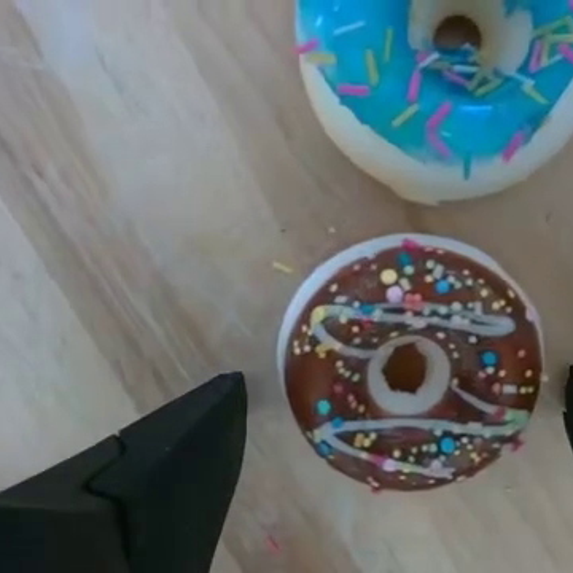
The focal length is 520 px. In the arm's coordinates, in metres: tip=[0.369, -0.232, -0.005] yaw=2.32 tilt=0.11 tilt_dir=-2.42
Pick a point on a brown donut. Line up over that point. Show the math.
Brown donut: pixel (408, 362)
Going straight down, the gripper lands at: (402, 380)
Gap right in the picture ~ 0.000 m
Gap up in the picture ~ 0.010 m
Picture right, in the arm's axes = (cos(yaw), sin(yaw)) = (cos(2.32), sin(2.32)) = (-0.681, 0.732)
Picture up, in the arm's axes = (-sin(yaw), cos(yaw)) = (-0.732, -0.681)
Move = gap right * picture right + gap up * picture up = 0.000 * (-0.681, 0.732) + 0.010 * (-0.732, -0.681) = (-0.007, -0.007) m
Goal = tip + move = (0.369, -0.232) + (-0.007, -0.007) = (0.362, -0.239) m
Distance to move = sqrt((-0.007)**2 + (-0.007)**2) = 0.010 m
Lined up before the move (within 0.02 m)? 0.010 < 0.02, so yes
